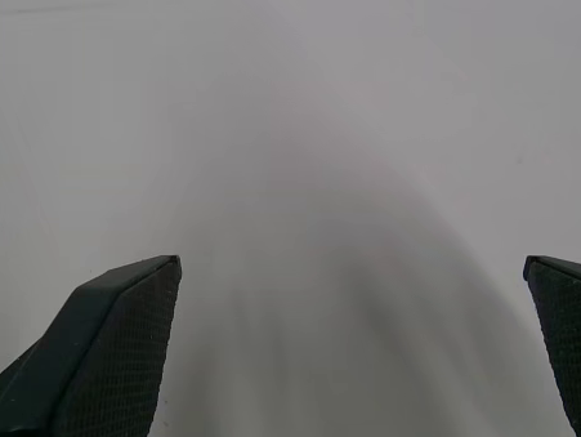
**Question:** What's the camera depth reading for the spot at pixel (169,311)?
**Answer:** 9.8 cm or so.

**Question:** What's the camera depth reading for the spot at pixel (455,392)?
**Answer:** 13.5 cm or so.

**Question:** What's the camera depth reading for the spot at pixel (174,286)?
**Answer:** 10.1 cm or so.

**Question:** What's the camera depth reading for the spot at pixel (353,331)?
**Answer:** 14.8 cm or so.

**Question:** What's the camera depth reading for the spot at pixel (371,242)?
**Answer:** 16.6 cm or so.

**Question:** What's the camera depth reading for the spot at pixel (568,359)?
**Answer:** 8.5 cm or so.

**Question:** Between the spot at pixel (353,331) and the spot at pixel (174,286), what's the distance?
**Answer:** Roughly 6.5 cm in a straight line.

